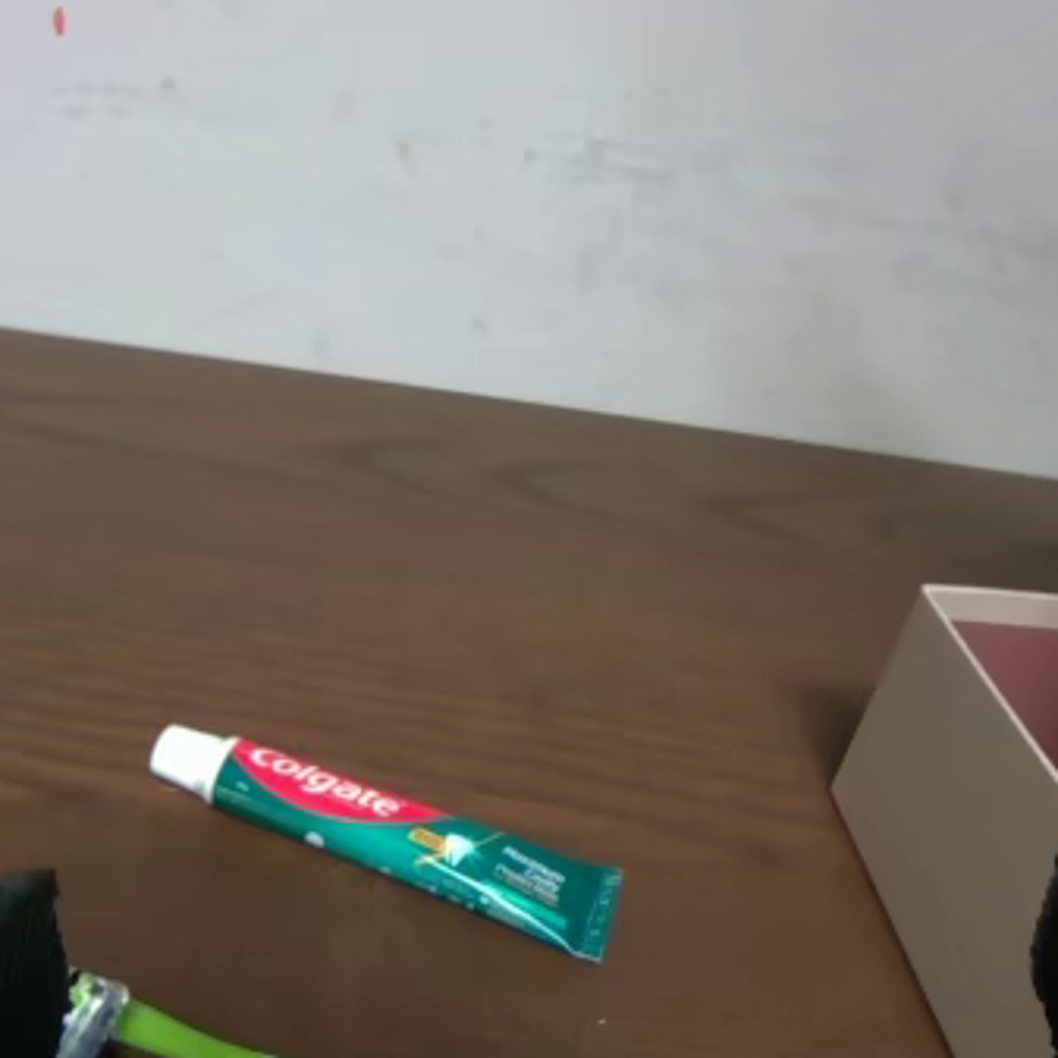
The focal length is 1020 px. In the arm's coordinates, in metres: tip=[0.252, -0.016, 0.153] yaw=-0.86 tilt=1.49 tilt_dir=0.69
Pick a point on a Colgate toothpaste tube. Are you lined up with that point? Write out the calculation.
Colgate toothpaste tube: pixel (384, 836)
Going straight down, the gripper lands: below the image
Offset right in the image ≈ -0.013 m
Offset up in the image ≈ 0.149 m
Image right, in the arm's axes = (cos(yaw), sin(yaw)) = (cos(-0.86), sin(-0.86)) = (0.652, -0.758)
Image up, in the arm's axes = (-sin(yaw), cos(yaw)) = (0.758, 0.652)
Move = offset right · image right + offset up · image up = -0.013 · (0.652, -0.758) + 0.149 · (0.758, 0.652) = (0.104, 0.107) m
Goal = tip + move = (0.252, -0.016) + (0.104, 0.107) = (0.356, 0.091) m
Distance to move = √(0.104² + 0.107²) = 0.149 m
Lined up (within 0.02 m)? 0.149 ≥ 0.02, so no
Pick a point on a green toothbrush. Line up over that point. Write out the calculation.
Green toothbrush: pixel (199, 1053)
Going straight down, the gripper lands: below the image
Offset right in the image ≈ -0.047 m
Offset up in the image ≈ 0.080 m
Image right, in the arm's axes = (cos(yaw), sin(yaw)) = (cos(-0.86), sin(-0.86)) = (0.652, -0.758)
Image up, in the arm's axes = (-sin(yaw), cos(yaw)) = (0.758, 0.652)
Move = offset right · image right + offset up · image up = -0.047 · (0.652, -0.758) + 0.080 · (0.758, 0.652) = (0.030, 0.088) m
Goal = tip + move = (0.252, -0.016) + (0.030, 0.088) = (0.282, 0.072) m
Distance to move = √(0.030² + 0.088²) = 0.093 m
Lined up before the move (within 0.02 m)? 0.093 ≥ 0.02, so no
